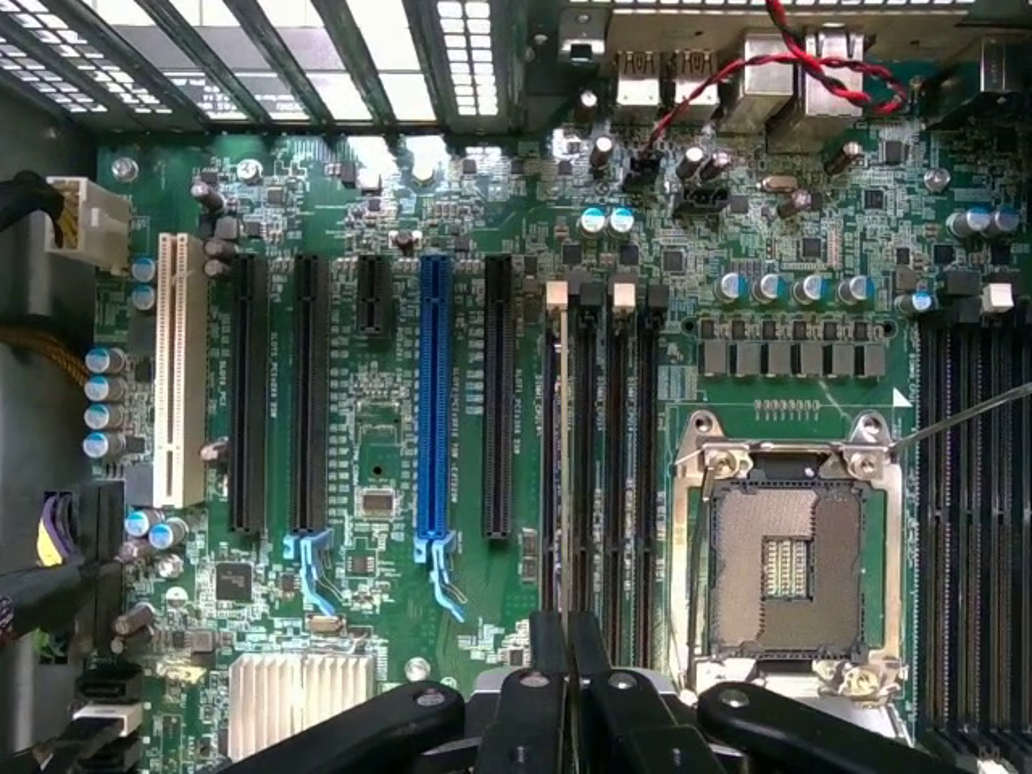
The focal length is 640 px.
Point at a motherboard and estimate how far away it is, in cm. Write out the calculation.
Location: (424, 391)
Opposite edges: (94, 458), (914, 428)
Apparent span = sqrt((914 - 94)^2 + (458 - 428)^2) = 821 px
Real span: about 27.2 cm
Distance = focal length * real span / apparent span = 640 * 27.2 / 821 = 21.2 cm
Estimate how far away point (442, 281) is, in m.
0.20
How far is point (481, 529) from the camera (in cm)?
20.7
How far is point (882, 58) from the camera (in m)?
0.20
